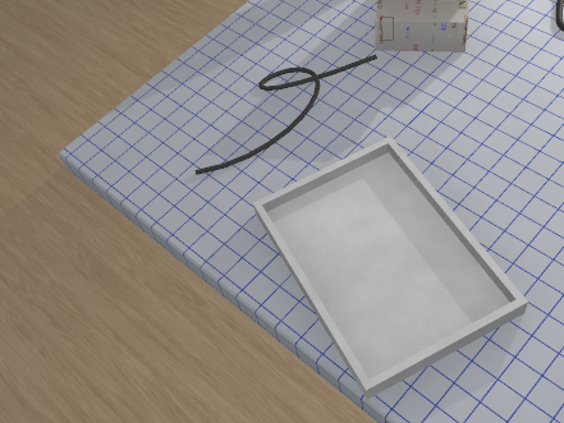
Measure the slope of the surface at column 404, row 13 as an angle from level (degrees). 0 degrees
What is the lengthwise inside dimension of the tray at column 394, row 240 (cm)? 18.0 centimeters
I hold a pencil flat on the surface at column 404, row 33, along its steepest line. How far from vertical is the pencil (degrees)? 0 degrees
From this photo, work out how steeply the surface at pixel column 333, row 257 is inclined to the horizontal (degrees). 0 degrees
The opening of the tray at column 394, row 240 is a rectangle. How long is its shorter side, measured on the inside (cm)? 12.6 centimeters
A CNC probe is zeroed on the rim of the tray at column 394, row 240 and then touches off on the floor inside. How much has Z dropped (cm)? 1.3 centimeters
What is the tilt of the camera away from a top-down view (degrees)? 36 degrees
